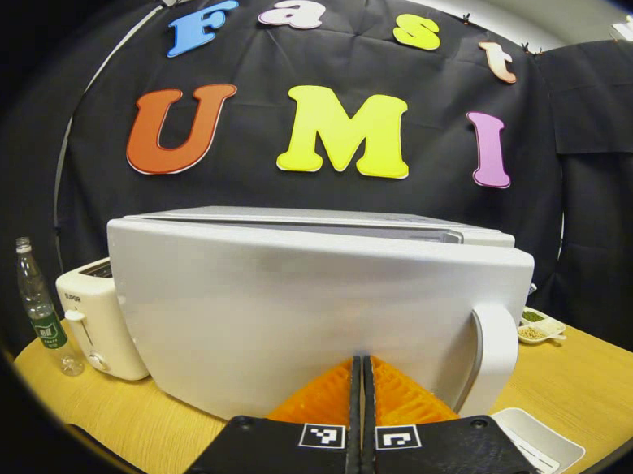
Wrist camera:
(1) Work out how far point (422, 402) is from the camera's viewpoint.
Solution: Depth: 83 mm.
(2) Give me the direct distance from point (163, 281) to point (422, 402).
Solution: 173 mm or so.
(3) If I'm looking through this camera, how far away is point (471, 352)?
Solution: It's roughly 128 mm from the lens.
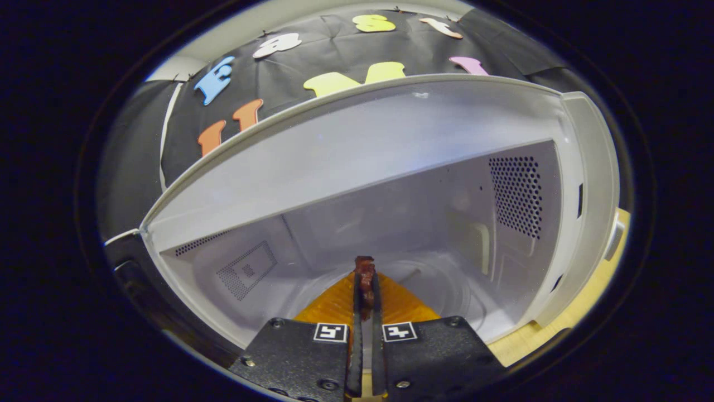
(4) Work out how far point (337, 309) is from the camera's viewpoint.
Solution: Depth: 85 mm.
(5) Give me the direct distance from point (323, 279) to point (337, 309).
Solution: 198 mm or so.
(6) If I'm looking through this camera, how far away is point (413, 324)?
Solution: It's roughly 62 mm from the lens.
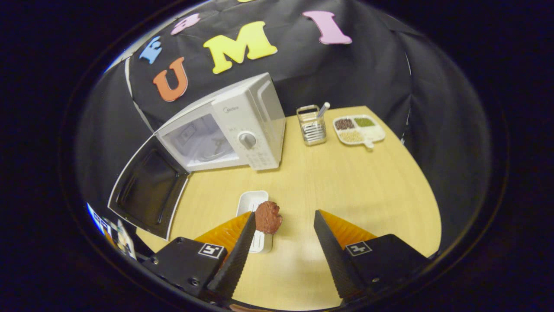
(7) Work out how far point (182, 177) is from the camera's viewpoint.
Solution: Depth: 459 mm.
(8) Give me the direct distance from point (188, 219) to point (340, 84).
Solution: 886 mm or so.
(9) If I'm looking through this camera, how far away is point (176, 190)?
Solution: It's roughly 409 mm from the lens.
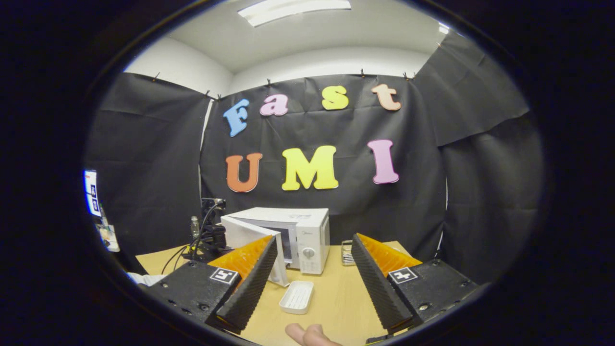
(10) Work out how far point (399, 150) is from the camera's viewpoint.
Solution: Depth: 846 mm.
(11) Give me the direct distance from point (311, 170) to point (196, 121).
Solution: 1115 mm or so.
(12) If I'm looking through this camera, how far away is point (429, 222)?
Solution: It's roughly 739 mm from the lens.
